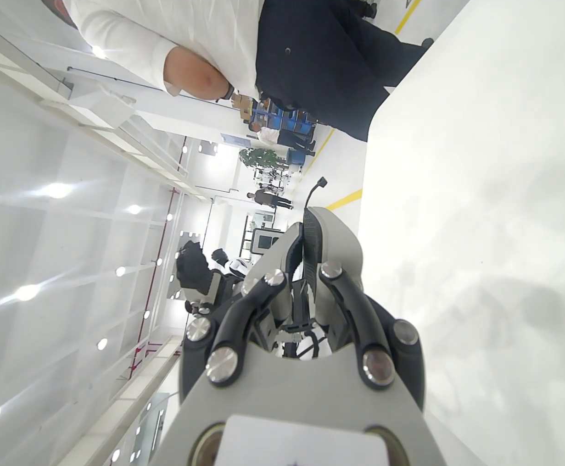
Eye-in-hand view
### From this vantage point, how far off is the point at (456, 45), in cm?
About 27.6 cm.

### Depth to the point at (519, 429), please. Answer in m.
About 0.165 m.

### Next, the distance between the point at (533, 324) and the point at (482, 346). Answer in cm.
About 5.6 cm.

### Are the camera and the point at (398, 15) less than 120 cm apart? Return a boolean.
False

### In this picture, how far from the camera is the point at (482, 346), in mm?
About 203 mm.

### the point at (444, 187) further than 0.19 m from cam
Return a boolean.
True

